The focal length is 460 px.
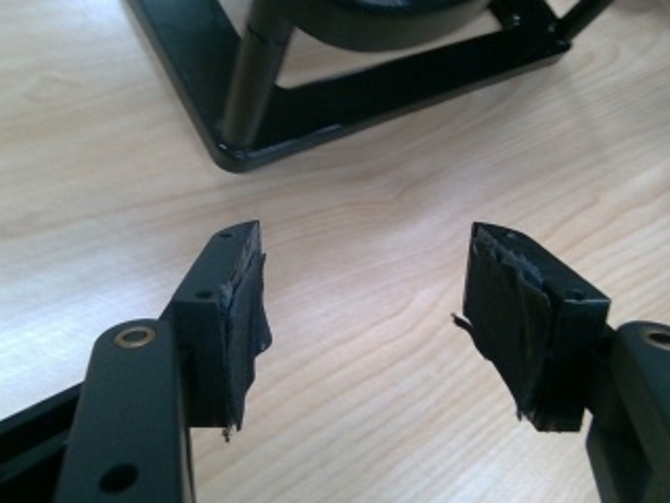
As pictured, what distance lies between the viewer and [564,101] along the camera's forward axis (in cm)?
31.2

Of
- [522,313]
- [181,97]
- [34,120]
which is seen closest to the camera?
[522,313]

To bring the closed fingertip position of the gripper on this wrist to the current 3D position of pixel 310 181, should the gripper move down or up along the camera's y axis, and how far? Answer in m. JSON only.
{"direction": "up", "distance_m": 0.036}

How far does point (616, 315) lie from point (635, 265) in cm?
4.2

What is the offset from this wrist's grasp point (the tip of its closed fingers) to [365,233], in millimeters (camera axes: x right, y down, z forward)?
(8, -11, 110)

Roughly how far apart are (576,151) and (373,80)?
150 millimetres

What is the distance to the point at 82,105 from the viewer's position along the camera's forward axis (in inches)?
7.64

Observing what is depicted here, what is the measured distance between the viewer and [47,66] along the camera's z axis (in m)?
0.194

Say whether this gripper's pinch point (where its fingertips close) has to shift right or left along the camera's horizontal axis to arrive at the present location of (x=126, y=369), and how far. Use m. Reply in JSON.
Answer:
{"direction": "left", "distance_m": 0.035}

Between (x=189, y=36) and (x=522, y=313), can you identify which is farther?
(x=189, y=36)

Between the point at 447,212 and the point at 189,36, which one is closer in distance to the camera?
the point at 189,36

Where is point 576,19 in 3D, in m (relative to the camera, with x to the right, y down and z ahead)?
(0.158, -0.151, 0.300)

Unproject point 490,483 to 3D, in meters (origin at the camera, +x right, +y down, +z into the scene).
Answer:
(0.068, 0.102, 0.201)

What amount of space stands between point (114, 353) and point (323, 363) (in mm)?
134

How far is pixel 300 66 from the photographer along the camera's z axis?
243 millimetres

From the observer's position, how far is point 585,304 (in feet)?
0.237

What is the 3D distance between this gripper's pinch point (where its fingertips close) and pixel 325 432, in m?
0.102

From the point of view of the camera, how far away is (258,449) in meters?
0.173

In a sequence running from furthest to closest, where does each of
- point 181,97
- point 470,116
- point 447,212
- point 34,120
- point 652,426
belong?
point 470,116 → point 447,212 → point 181,97 → point 34,120 → point 652,426

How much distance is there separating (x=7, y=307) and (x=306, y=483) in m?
0.129

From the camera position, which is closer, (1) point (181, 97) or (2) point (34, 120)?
(2) point (34, 120)

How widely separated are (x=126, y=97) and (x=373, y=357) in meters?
0.161

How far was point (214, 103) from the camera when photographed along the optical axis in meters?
0.204

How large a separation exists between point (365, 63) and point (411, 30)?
12.9 cm

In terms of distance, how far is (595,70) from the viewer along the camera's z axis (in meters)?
0.338

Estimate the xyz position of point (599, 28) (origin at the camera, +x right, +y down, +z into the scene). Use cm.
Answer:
(20.7, -17.5, 36.0)

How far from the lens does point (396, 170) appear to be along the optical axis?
0.793 feet
